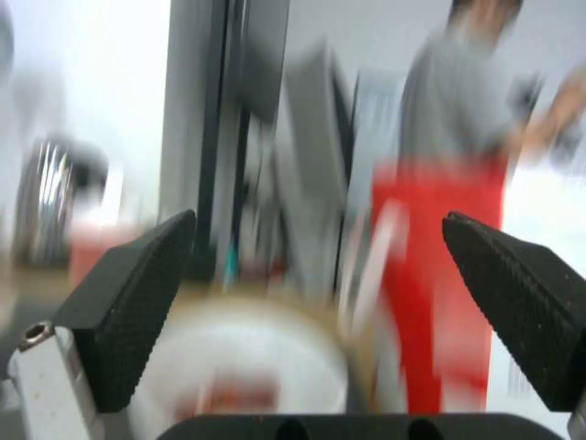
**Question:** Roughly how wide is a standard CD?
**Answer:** A standard CD is about 12 centimetres across.

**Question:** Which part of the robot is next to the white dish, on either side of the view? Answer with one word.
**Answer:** Gripper

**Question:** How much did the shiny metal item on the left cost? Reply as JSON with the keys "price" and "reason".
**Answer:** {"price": null, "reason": "The price can't be told from a photo."}

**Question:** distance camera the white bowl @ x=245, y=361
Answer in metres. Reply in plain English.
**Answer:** The depth of the white bowl @ x=245, y=361 is 0.433 meters.

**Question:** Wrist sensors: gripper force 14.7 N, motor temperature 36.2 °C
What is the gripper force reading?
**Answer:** It reads 14.7 N.

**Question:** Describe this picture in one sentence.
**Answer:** A blurry indoor view between two black gripper fingers shows a round white dish with something reddish in it, a bright red object, a shiny metal item on the left and a person in grey in the background.

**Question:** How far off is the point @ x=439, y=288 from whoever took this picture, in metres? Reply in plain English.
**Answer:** The camera sees the point @ x=439, y=288 at a depth of 0.293 meters.

